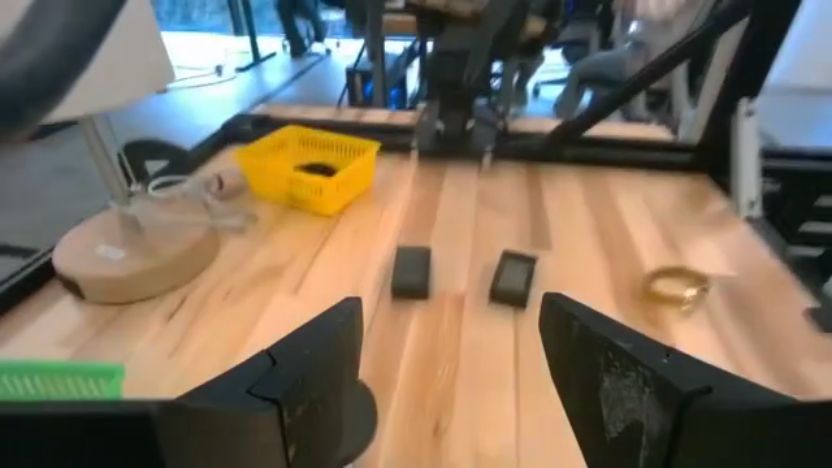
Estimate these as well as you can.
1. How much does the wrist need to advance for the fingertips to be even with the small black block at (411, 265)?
~27.6cm
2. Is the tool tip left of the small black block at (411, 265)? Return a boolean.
false
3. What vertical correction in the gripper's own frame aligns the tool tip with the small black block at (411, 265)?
down 10.8cm
